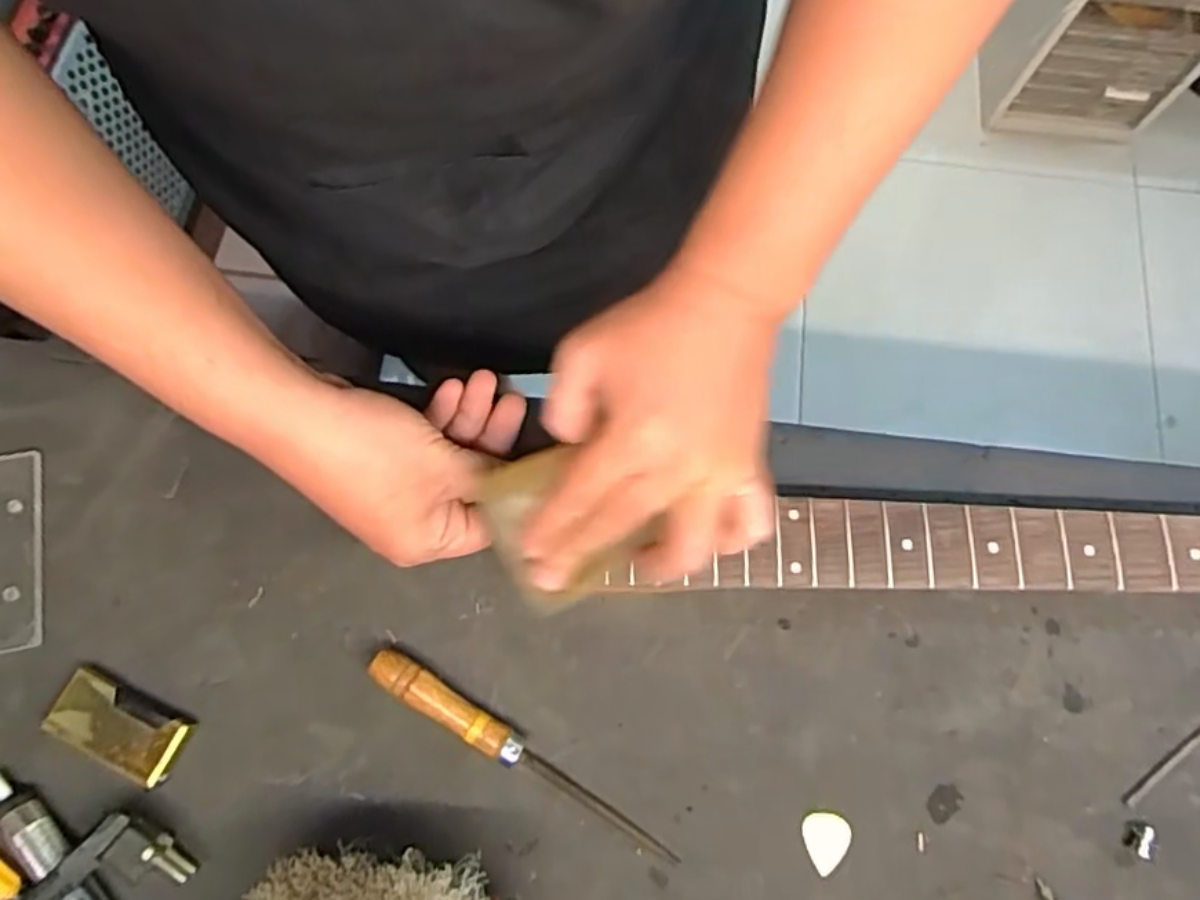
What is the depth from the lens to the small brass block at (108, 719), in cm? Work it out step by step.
Opposite edges: (59, 693), (176, 760)
Real span across the view ≈ 7.1 cm
Span in the image = √((176 − 59)² + (760 − 693)²) = 135 px
Focal length ≈ 790 px
Depth = focal length × real span ÷ span in the image = 790 × 7.1 ÷ 135 = 41.5 cm
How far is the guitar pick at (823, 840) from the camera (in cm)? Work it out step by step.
Opposite edges: (824, 810), (824, 877)
Real span across the view ≈ 3.5 cm
Span in the image = 877 − 810 = 67 px
Depth = focal length × real span ÷ span in the image = 790 × 3.5 ÷ 67 = 41.3 cm
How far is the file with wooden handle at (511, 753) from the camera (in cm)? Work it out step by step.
Opposite edges: (372, 657), (679, 860)
Real span across the view ≈ 19.3 cm
Span in the image = √((679 − 372)² + (860 − 657)²) = 368 px
Depth = focal length × real span ÷ span in the image = 790 × 19.3 ÷ 368 = 41.4 cm
